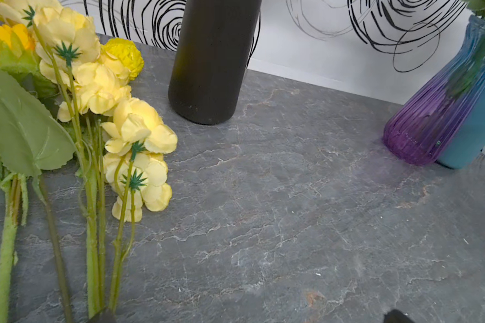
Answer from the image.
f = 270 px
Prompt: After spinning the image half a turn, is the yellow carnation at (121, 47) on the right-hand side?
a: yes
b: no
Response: a

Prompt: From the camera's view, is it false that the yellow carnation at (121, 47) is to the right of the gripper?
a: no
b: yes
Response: b

